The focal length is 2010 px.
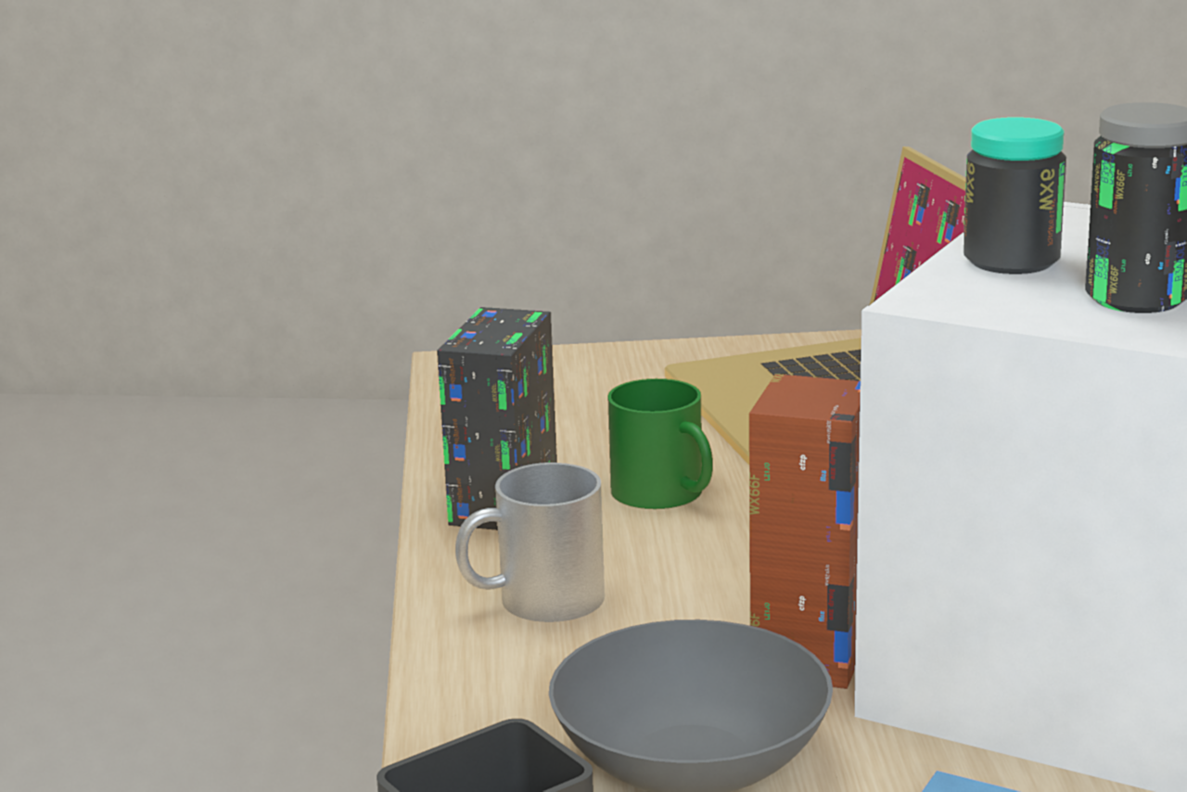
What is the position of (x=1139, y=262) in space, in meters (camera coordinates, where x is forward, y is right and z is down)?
(1.259, 0.342, -0.083)

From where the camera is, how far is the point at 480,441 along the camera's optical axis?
66.24 inches

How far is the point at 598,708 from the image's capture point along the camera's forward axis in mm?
1388

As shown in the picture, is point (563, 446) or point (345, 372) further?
point (345, 372)

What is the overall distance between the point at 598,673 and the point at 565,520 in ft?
0.524

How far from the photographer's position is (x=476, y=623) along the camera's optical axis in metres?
1.556

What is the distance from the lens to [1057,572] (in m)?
1.292

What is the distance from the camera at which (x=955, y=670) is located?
53.36 inches

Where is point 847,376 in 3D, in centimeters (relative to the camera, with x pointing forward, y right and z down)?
(198.4, 25.1, -2.0)

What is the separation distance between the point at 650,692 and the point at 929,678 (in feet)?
0.640

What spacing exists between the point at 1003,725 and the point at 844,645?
134 mm

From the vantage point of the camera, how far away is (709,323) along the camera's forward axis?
4059 mm

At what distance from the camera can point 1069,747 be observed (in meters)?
1.331

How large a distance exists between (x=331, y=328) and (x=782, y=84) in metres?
1.059

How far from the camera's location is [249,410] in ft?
13.697

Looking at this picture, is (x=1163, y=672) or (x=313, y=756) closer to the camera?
(x=1163, y=672)

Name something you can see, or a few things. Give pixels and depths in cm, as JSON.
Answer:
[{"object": "jar", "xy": [1014, 196], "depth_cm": 133.1}, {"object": "bowl", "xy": [690, 703], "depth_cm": 141.3}]

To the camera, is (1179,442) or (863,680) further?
(863,680)
